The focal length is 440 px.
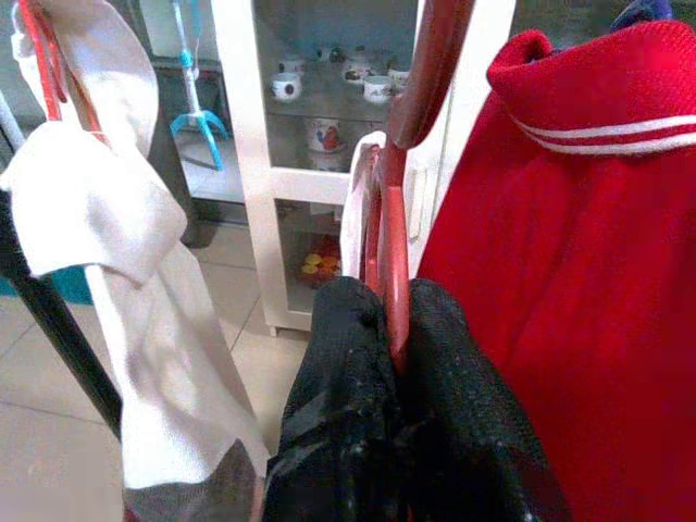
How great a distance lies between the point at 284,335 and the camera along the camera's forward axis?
1.058 metres

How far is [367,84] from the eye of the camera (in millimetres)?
752

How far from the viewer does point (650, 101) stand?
0.114 m

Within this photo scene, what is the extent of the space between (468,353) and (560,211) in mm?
96

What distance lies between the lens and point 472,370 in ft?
0.216

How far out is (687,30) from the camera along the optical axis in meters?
0.112

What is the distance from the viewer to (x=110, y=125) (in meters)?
0.299

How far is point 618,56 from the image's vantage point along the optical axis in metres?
0.117

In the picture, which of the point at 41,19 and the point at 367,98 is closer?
the point at 41,19

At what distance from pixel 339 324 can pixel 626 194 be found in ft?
0.326

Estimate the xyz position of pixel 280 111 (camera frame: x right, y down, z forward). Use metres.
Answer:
(-0.112, -0.255, 0.780)

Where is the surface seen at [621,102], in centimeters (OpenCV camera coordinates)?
(7.5, -4.2, 11.9)

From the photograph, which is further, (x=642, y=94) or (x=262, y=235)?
(x=262, y=235)

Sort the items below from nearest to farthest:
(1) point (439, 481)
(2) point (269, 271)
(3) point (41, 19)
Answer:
(1) point (439, 481)
(3) point (41, 19)
(2) point (269, 271)

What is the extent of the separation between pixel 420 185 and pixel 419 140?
71.5cm

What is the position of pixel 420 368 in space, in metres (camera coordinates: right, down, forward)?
(0.012, 0.017, 0.069)

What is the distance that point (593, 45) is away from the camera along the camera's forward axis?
0.122 metres

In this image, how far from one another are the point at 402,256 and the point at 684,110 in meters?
0.088

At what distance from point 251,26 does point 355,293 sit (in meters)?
0.705

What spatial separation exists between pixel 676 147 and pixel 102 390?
0.493 m

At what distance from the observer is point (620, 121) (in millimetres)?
120

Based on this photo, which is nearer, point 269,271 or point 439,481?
point 439,481

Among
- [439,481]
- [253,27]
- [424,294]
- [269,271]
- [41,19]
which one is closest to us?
[439,481]
